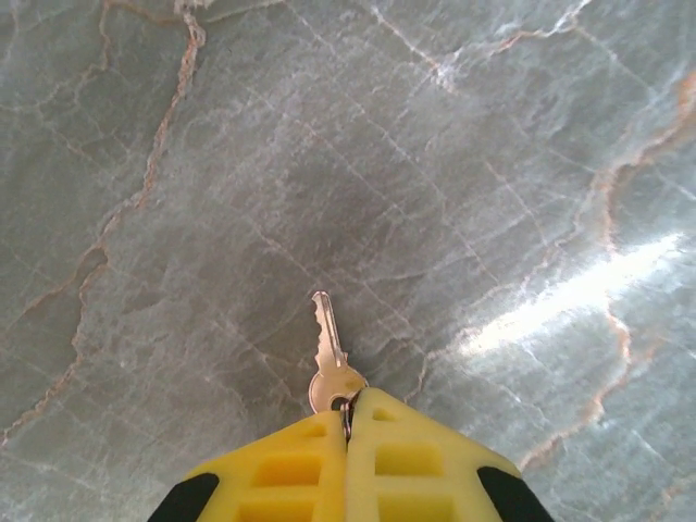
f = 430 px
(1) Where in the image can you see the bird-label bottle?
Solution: I can't tell, because I don't see any bird-label bottle.
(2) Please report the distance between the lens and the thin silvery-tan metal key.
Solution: around 0.099 m
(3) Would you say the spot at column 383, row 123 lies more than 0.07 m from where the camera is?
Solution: yes
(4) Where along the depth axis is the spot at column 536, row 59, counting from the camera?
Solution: around 0.086 m
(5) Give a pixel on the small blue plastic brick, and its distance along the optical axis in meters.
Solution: No small blue plastic brick in view, so I can't say.
